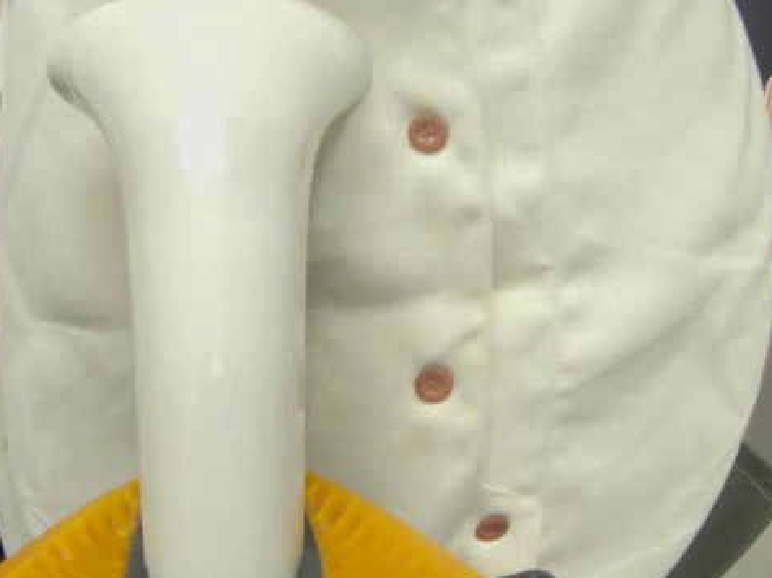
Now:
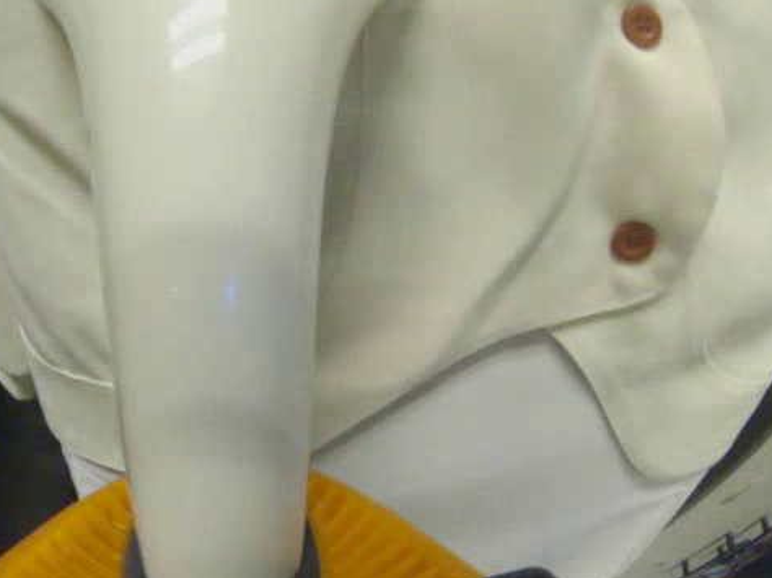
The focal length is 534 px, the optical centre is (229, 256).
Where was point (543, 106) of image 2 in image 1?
hidden
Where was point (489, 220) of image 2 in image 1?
out of view
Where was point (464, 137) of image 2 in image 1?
out of view
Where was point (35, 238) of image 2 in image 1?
out of view
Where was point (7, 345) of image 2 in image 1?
out of view
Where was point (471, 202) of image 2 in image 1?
out of view
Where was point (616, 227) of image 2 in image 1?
out of view
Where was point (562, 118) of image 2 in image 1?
out of view
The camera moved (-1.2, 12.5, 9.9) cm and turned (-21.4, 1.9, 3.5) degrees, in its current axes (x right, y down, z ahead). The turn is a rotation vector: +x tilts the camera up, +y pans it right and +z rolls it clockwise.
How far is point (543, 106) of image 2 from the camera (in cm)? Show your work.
Same point in image 1: hidden, so can't triangulate
Depth by eye ≈ 12.9 cm
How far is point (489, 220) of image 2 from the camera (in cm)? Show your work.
Same point in image 1: out of view, so can't triangulate
Depth by eye ≈ 14.9 cm
